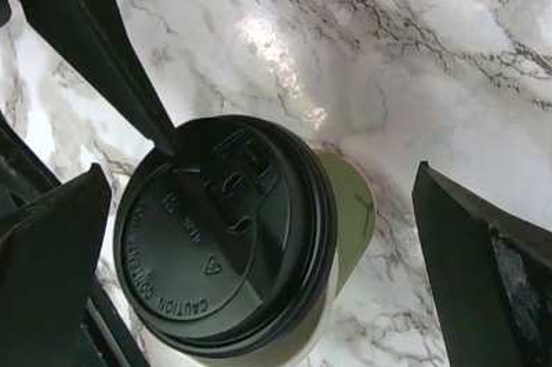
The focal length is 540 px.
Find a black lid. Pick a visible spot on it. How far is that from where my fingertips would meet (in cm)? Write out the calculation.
Where the fingertips would meet: at (258, 185), depth ≈ 14.9 cm
Black lid: at (227, 228), depth ≈ 18.6 cm
Forward = object depth − fingertip depth = 18.6 − 14.9 = 3.7 cm
Right of the fingertips ≈ -1.3 cm
Down from the fingertips ≈ 2.0 cm
Straight-line distance = √(forward² + right² + down²) = √(3.7² + (-1.3)² + 2.0²) = 4.4 cm
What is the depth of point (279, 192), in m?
0.181
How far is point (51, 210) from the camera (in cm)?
11.4
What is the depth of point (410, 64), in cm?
27.9
